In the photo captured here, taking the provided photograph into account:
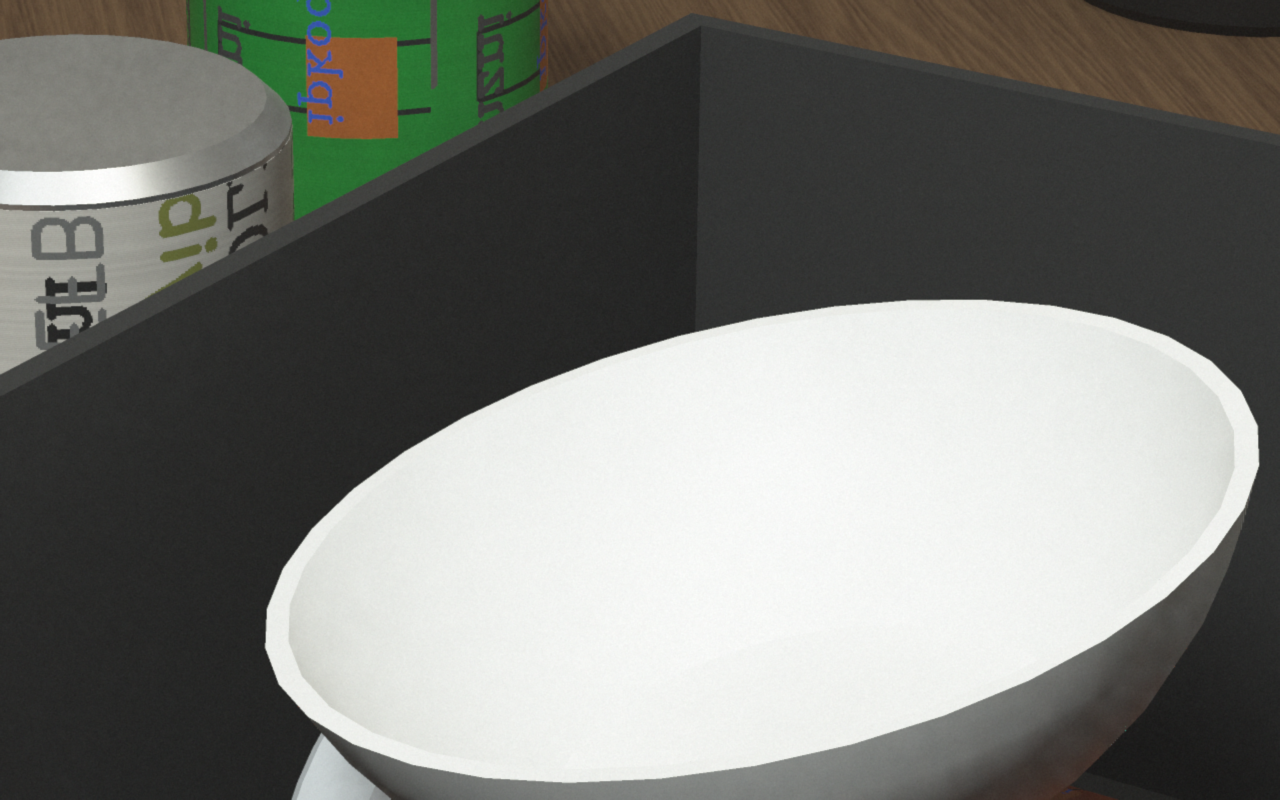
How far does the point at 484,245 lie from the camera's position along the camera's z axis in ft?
2.223

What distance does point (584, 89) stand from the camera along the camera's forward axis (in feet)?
2.275

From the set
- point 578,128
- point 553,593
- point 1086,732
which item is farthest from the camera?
point 578,128

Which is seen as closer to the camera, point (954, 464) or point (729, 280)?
point (954, 464)

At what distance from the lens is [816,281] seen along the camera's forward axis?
72.7cm

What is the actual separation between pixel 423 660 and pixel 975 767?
0.101m

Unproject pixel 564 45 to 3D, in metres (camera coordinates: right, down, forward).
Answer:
(-0.019, -0.087, 1.077)

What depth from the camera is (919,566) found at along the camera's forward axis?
0.604 meters

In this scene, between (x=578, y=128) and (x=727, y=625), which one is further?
(x=578, y=128)

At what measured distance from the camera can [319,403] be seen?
2.123ft

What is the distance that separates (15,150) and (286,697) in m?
0.102

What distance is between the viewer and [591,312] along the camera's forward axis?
0.711 m

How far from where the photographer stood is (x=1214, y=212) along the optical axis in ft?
2.240

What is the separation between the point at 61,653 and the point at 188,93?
14.2 centimetres

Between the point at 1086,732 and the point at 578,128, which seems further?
the point at 578,128

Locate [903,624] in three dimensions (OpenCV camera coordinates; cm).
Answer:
(3.6, 3.1, 60.1)

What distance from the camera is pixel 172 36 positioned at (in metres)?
1.080

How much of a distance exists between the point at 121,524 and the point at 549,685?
2.57 inches

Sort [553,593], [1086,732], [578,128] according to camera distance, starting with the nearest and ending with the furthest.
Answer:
[1086,732], [553,593], [578,128]

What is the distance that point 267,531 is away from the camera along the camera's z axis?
642mm

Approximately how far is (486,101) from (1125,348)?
33.0 cm

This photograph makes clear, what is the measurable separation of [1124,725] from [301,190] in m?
0.393

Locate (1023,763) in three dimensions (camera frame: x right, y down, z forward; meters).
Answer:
(0.045, 0.043, 0.517)
